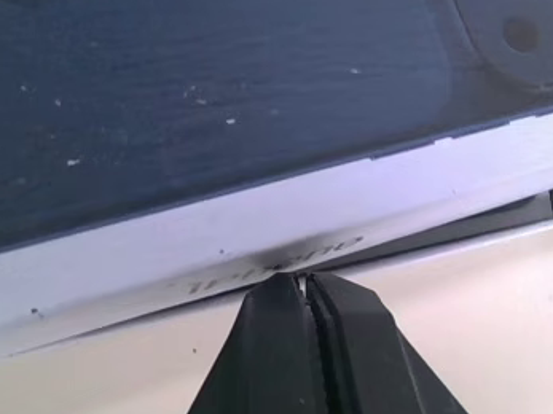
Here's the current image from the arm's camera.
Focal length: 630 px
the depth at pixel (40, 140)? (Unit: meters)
0.082
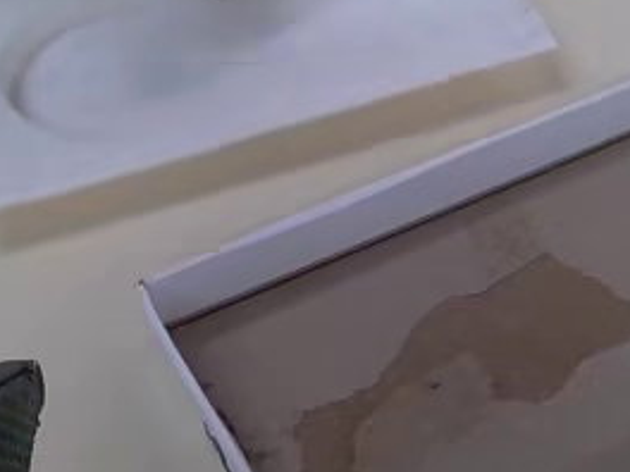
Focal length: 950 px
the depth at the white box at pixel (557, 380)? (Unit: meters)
0.217
